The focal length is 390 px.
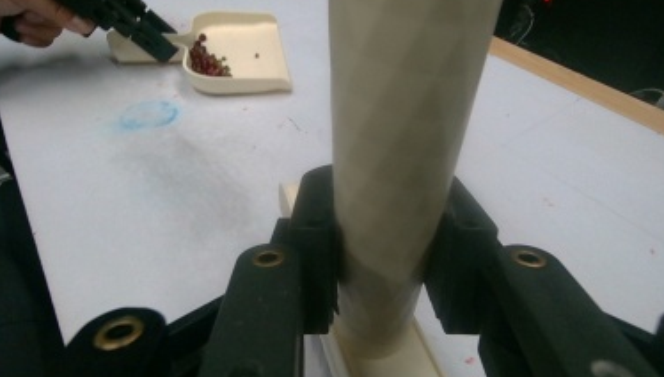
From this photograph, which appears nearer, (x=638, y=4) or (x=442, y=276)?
(x=442, y=276)

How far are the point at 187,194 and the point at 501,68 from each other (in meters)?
0.381

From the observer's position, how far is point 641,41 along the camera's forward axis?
4.574ft

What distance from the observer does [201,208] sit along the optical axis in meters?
0.277

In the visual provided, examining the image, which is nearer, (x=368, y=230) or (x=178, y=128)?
(x=368, y=230)

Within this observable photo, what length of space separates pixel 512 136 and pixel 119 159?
0.341m

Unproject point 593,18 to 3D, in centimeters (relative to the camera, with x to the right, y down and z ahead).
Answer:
(108.9, -70.5, 154.8)

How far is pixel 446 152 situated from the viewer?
6.8 cm

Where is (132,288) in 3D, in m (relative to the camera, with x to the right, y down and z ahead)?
(-0.117, 0.059, 0.230)

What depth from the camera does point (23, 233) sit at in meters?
0.300

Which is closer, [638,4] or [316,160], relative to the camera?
[316,160]

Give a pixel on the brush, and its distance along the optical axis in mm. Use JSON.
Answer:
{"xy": [409, 107], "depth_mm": 60}

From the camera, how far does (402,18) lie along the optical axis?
52 millimetres

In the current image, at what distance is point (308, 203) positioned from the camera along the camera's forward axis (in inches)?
3.45

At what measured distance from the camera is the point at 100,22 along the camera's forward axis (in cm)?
35.3

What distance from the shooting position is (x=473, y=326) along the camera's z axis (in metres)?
0.082

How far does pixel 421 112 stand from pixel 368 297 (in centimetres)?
4.9

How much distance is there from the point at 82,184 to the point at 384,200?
29.0 cm
